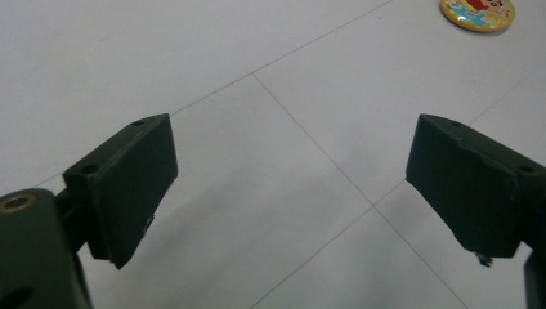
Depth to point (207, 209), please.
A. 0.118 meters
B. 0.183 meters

A

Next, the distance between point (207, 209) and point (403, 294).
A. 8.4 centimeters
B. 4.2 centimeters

A

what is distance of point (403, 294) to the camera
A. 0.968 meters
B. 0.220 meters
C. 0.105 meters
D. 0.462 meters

C

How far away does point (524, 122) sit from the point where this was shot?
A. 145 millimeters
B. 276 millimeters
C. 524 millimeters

A

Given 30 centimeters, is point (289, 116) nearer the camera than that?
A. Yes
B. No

A

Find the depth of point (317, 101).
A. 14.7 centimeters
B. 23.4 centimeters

A

